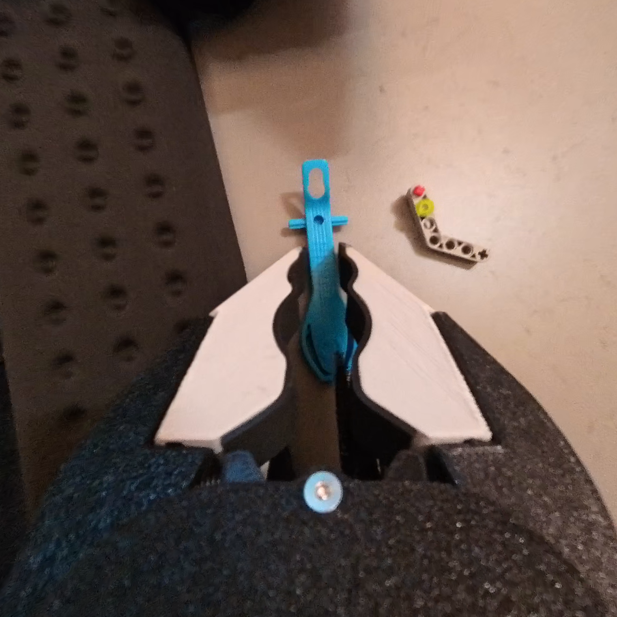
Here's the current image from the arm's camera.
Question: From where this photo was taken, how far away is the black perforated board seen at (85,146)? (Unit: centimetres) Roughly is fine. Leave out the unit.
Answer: 14

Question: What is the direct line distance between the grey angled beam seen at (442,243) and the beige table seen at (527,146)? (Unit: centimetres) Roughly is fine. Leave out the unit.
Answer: 8

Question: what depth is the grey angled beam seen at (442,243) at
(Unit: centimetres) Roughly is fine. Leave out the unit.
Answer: 15

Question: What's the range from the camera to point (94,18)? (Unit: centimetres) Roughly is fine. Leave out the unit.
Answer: 14

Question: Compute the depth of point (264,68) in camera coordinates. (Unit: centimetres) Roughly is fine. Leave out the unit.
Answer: 16

